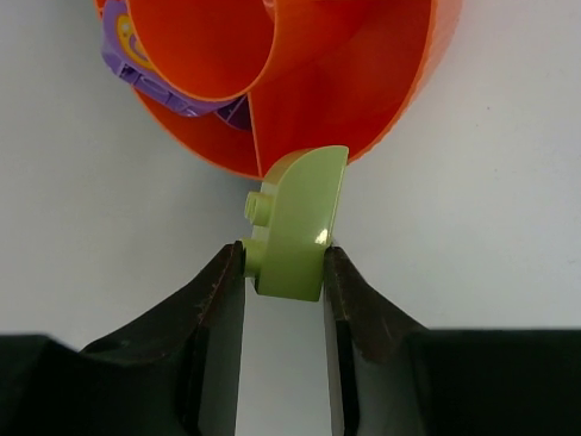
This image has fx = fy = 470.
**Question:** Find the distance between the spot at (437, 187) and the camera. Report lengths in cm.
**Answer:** 27.3 centimetres

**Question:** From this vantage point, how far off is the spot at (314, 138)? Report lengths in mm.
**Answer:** 227 millimetres

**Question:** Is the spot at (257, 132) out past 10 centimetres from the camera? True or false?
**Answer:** True

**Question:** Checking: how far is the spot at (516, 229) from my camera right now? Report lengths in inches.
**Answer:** 10.3 inches

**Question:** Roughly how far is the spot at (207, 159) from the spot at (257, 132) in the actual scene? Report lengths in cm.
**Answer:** 3.3 centimetres

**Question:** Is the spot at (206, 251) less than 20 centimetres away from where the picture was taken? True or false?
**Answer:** False

